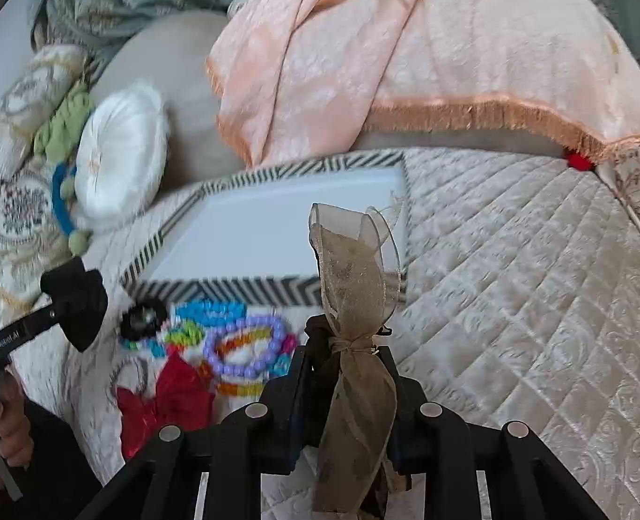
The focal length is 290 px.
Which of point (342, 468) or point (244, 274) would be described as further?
point (244, 274)

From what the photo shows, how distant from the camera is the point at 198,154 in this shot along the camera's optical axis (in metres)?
0.635

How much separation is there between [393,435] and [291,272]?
213 mm

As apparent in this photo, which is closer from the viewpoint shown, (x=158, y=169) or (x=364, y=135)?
(x=364, y=135)

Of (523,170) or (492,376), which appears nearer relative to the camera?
(492,376)

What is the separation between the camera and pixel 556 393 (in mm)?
119

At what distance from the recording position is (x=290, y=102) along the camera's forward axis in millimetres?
472

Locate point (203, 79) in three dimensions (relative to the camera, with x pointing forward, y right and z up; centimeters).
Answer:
(52.1, -26.4, 40.8)

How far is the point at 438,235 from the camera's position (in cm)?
26.4

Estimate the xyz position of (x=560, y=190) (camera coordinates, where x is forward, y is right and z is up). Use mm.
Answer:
(274, 311, 100)

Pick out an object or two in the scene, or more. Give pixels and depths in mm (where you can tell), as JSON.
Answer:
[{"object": "quilted bedspread", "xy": [545, 277], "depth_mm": 189}, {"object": "black scrunchie", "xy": [144, 320], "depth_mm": 264}, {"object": "sheer brown leopard-print ribbon bow", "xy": [357, 287]}, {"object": "purple bead bracelet", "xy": [244, 346]}, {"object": "red bow", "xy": [165, 404], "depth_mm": 161}]

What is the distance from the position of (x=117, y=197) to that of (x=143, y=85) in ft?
0.979

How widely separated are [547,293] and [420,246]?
4.92 inches

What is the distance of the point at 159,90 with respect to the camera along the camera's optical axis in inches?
21.38

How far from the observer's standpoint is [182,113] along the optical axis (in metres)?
0.571

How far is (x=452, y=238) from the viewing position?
255 mm

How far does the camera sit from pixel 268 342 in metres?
0.197

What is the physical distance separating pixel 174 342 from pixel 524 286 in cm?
30.2
